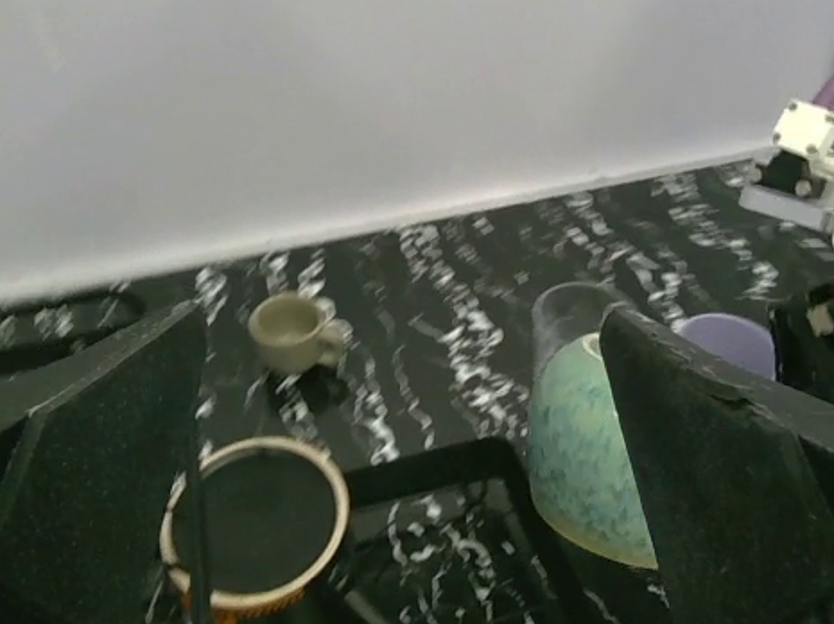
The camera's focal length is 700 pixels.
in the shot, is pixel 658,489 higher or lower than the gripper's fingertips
lower

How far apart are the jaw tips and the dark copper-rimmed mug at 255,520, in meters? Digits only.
0.291

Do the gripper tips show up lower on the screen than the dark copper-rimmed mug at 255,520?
no

